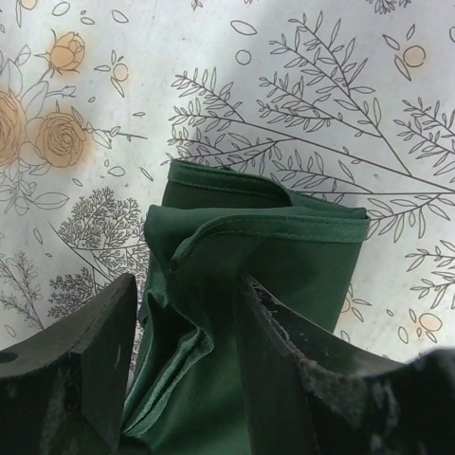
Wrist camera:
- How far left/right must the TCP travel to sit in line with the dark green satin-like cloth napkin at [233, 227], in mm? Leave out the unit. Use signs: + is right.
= 16
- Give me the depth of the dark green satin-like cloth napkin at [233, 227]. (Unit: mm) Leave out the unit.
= 132
